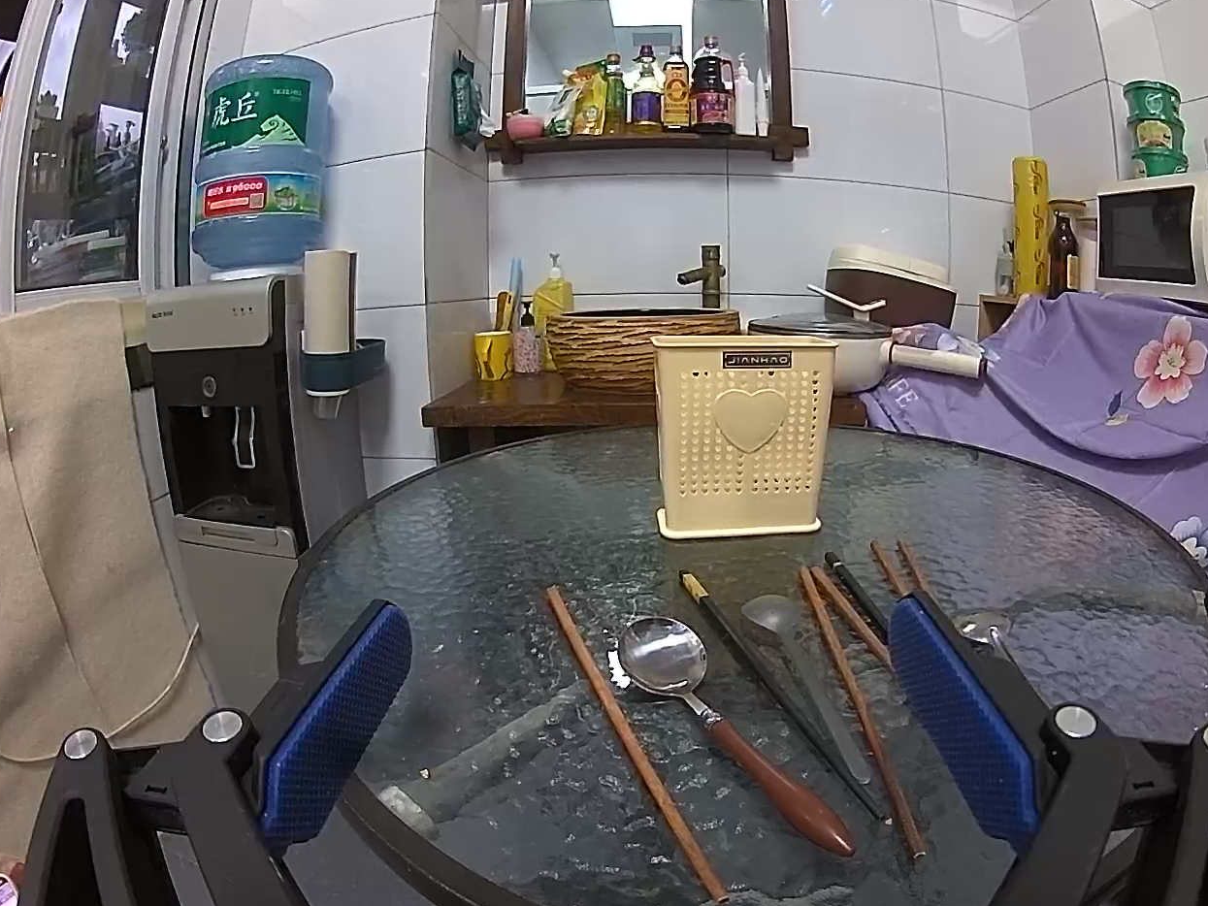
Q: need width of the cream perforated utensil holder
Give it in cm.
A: 13.3 cm wide.
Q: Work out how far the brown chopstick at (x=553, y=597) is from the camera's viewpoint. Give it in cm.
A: Depth: 37.1 cm.
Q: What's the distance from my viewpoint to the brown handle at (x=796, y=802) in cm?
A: The camera is 19.2 cm from the brown handle at (x=796, y=802).
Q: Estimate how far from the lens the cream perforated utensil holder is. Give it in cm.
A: 44.7 cm or so.
